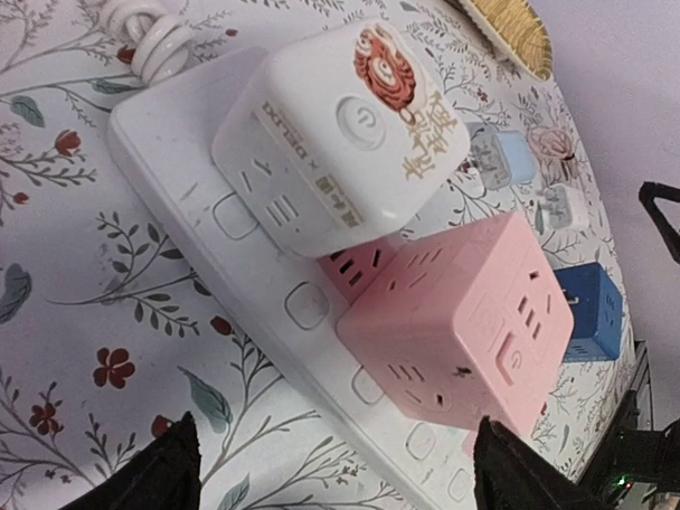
[request] Kindly provide the distance between the pink cube located at <452, 324> and the white cube located at <340, 135>.
[reply] Straight-line distance, the pink cube located at <452, 324> to the white cube located at <340, 135>: 0.056 meters.
[request] Kindly provide the distance between the point at <334, 380> and the point at <276, 82>.
[reply] Straight-line distance, the point at <334, 380> to the point at <276, 82>: 0.106 meters.
[request] Kindly provide the distance between the point at <566, 139> and the point at <164, 140>.
[reply] Straight-line distance, the point at <566, 139> to the point at <164, 140>: 0.353 meters.
